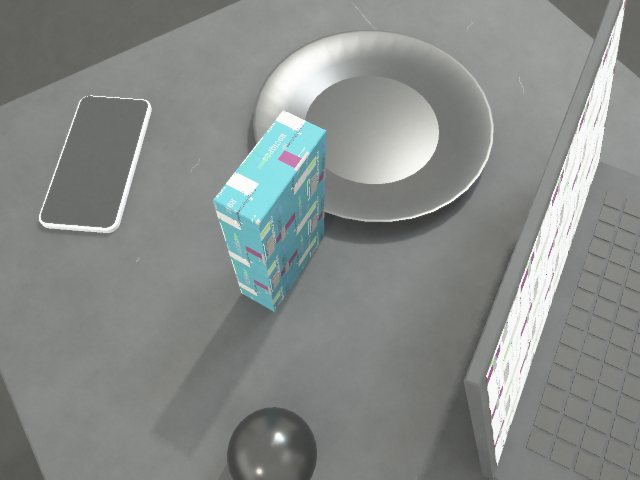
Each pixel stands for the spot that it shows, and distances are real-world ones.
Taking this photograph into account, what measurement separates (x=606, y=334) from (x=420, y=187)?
20.9 centimetres

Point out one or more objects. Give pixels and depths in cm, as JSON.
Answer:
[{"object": "plate", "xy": [384, 121], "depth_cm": 60.8}, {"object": "box", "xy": [275, 209], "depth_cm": 38.6}]

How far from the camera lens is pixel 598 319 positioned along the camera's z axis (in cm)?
50.1

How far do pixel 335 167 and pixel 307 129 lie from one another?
18.0 centimetres

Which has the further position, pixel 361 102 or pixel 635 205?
pixel 361 102

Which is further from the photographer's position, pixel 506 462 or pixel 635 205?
pixel 635 205

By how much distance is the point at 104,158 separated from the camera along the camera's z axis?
1.903 feet

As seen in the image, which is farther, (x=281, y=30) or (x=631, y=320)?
(x=281, y=30)

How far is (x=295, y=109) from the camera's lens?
2.002 feet

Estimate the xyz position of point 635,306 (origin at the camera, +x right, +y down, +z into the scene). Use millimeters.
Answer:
(276, 58, 507)

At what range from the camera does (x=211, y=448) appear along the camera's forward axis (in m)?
0.464

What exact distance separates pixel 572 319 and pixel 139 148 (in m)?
0.442

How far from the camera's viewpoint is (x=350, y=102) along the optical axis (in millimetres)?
620

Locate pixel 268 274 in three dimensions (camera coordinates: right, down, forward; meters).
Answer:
(-0.039, 0.026, 0.443)

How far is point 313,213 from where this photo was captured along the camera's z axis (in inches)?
18.76

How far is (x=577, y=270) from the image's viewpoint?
52.3 cm

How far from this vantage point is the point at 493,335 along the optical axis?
297 millimetres

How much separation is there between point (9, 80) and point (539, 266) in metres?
1.622
